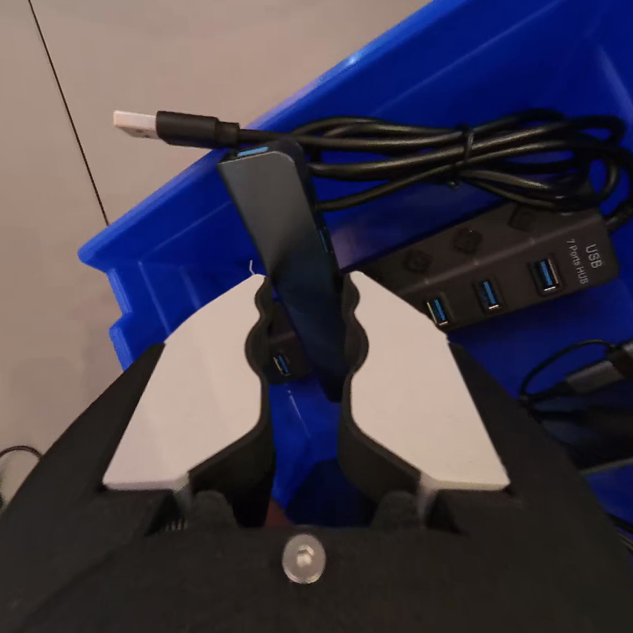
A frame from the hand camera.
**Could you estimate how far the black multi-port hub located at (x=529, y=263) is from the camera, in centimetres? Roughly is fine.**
15 centimetres from the camera.

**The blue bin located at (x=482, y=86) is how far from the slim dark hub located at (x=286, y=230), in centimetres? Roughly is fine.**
Straight line: 10 centimetres.

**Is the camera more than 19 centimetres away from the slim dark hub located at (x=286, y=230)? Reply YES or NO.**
NO

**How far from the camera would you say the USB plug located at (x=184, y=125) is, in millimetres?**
110 millimetres.

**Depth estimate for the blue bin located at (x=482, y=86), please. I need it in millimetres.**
Depth: 140 millimetres.

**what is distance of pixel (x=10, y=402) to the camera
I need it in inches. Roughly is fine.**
It's roughly 13 inches from the lens.

